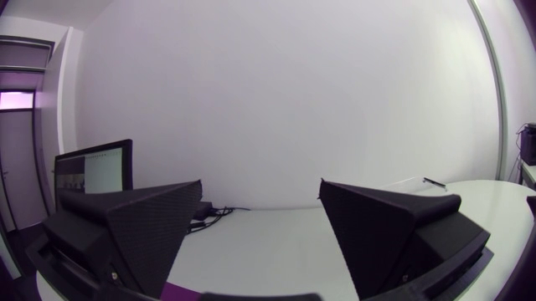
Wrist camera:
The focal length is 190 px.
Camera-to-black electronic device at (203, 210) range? 84.9 centimetres
